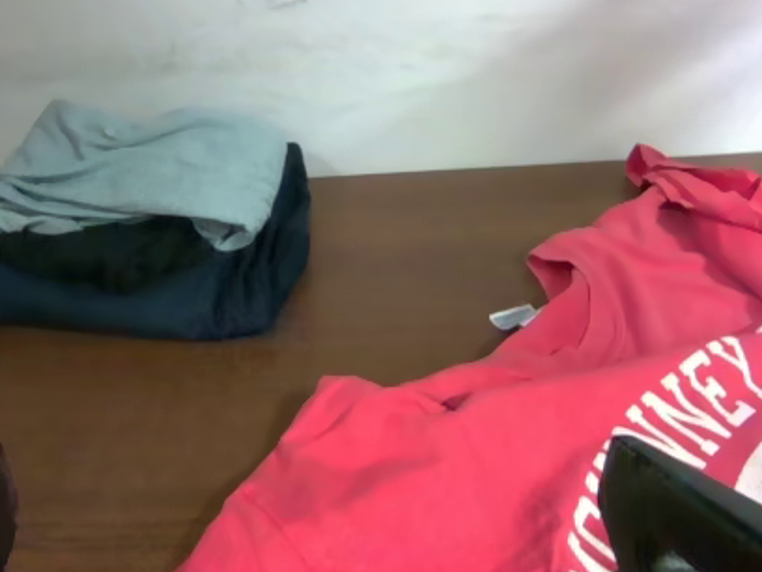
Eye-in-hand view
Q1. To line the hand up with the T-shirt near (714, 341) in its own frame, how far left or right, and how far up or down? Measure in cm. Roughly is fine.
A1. Right by 23 centimetres, then down by 13 centimetres

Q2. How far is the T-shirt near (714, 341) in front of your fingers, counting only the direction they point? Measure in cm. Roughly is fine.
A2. 22 centimetres

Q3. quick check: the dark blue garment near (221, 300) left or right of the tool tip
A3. Left

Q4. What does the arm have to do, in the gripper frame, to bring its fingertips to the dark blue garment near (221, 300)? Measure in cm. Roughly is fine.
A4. Left by 6 centimetres, then down by 13 centimetres, then forward by 27 centimetres

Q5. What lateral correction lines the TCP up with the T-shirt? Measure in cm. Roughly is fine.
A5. Right by 23 centimetres

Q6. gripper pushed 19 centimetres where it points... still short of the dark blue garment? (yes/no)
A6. Yes

